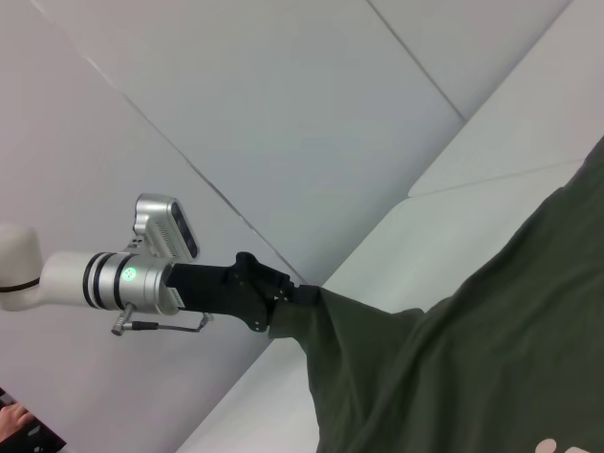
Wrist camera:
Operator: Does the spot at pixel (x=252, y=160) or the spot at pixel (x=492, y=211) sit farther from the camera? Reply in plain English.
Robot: Comparing the spot at pixel (x=252, y=160) with the spot at pixel (x=492, y=211), the object at greater depth is the spot at pixel (x=252, y=160).
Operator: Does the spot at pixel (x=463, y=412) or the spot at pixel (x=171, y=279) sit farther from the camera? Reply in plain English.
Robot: Comparing the spot at pixel (x=463, y=412) with the spot at pixel (x=171, y=279), the object at greater depth is the spot at pixel (x=171, y=279).
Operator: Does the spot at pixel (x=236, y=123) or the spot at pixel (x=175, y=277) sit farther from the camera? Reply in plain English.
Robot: Comparing the spot at pixel (x=236, y=123) with the spot at pixel (x=175, y=277), the object at greater depth is the spot at pixel (x=236, y=123).
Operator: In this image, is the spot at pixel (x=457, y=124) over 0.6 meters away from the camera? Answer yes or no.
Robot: Yes.
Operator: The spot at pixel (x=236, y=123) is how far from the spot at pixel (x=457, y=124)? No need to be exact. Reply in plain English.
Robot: The actual distance between the spot at pixel (x=457, y=124) and the spot at pixel (x=236, y=123) is close to 0.39 meters.
